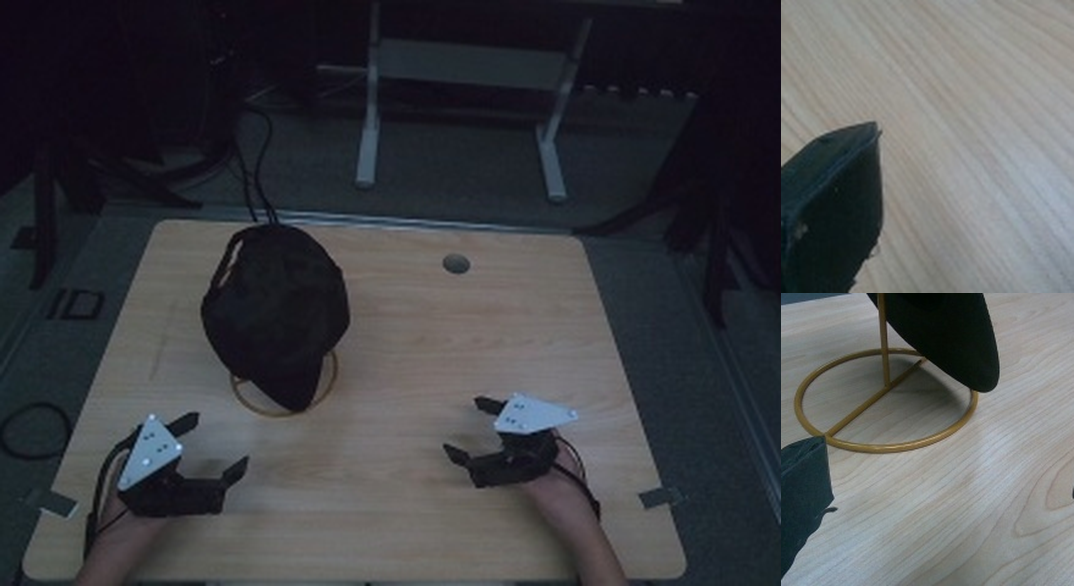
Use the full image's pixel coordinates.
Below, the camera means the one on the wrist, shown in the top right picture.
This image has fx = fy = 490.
The spot at (1061, 282) and the spot at (1016, 30): which is further from the camera?
spot at (1016, 30)
Estimate how far from the lens the spot at (1018, 86) is. Report lengths in millimeters. Roughly is fine. Digits only.
178
The spot at (955, 136) or the spot at (1052, 273), farther from camera?
spot at (955, 136)
Is it more than 240 mm from the camera to the spot at (953, 84)? (Y/N)
N
Depth reading at the spot at (800, 127) (millimeters)? Roughly is fine. Digits only.
174
